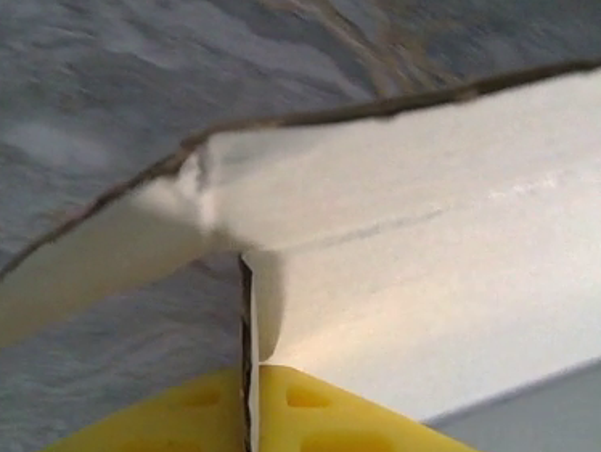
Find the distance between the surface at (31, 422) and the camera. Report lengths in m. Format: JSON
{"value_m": 0.188}

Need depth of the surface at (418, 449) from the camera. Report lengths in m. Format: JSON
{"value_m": 0.070}

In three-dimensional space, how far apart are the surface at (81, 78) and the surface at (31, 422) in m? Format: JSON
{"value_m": 0.106}

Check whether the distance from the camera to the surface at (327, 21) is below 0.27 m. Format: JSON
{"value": true}

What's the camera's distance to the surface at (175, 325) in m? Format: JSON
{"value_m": 0.197}

